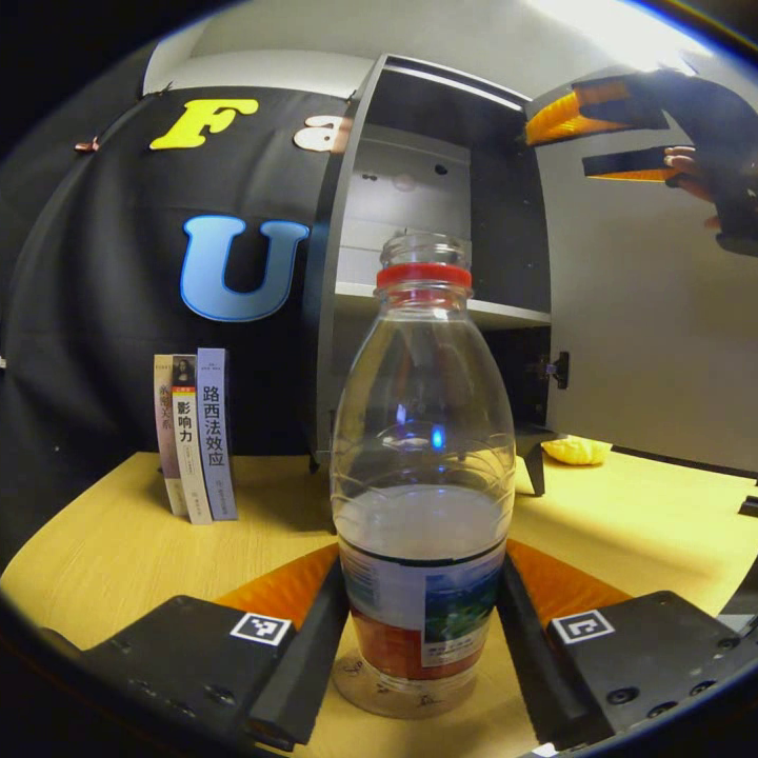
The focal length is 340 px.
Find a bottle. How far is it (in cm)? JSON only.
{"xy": [422, 475], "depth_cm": 9.1}
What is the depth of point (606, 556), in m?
0.32
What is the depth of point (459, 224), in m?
0.72
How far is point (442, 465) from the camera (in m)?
0.09
